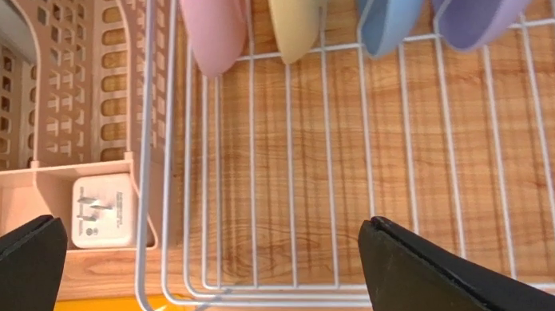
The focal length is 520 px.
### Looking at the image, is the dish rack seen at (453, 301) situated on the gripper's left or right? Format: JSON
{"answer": "right"}

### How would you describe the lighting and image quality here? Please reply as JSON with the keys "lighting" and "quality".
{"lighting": "bright and fairly even", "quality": "slightly soft, but objects are easy to make out"}

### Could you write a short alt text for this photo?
Overhead view of a white wire rack holding pastel-coloured items on a wood-grain surface, beside a peach plastic basket with a plug adapter in it.

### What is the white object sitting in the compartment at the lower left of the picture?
It is a white plug-in power adapter with its metal prongs facing up.

